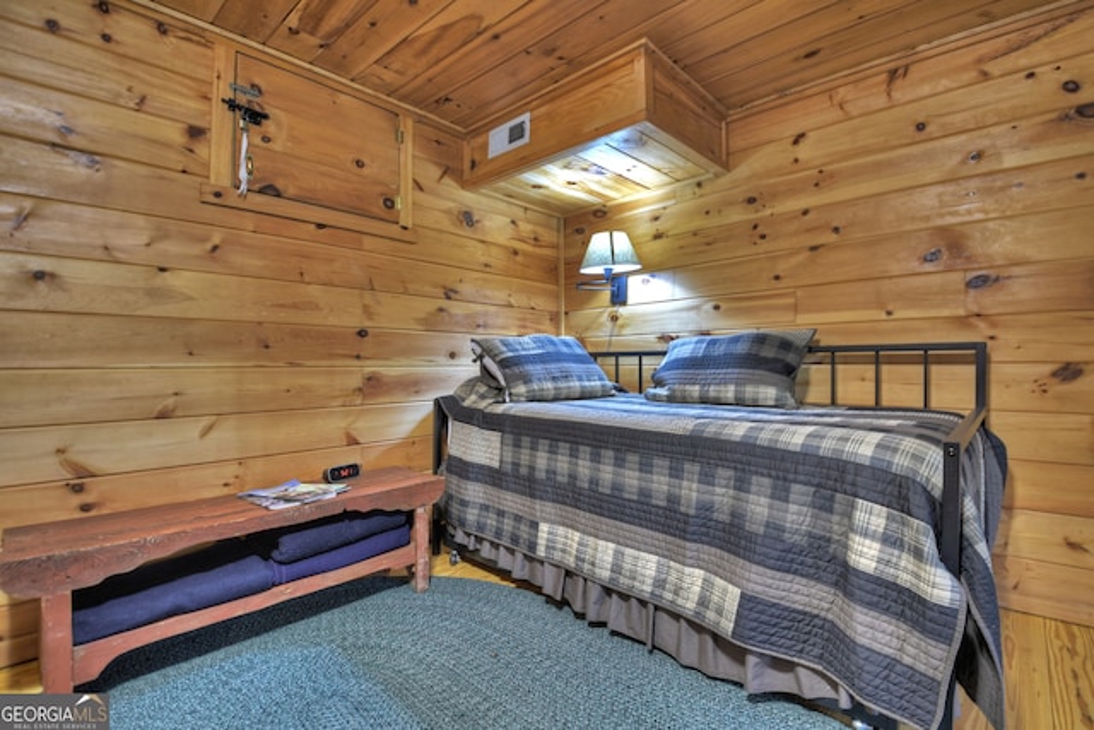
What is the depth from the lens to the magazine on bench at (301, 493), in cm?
156.3
